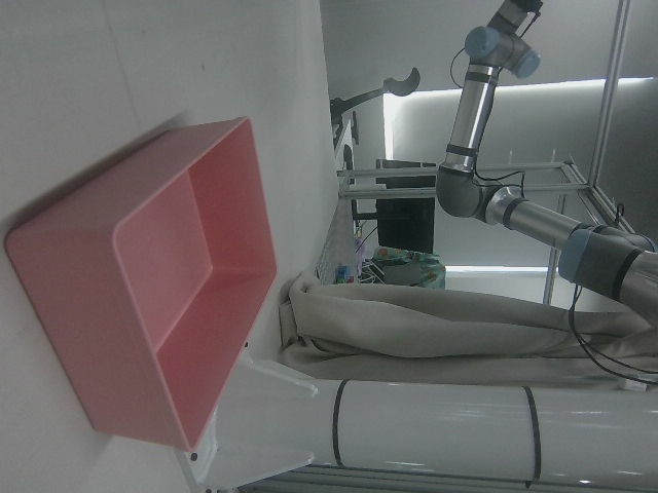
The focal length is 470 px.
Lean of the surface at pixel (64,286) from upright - 4°
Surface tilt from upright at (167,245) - 90°
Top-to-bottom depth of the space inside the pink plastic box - 9.9 cm
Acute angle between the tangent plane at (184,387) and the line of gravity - 1°
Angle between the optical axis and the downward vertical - 79°
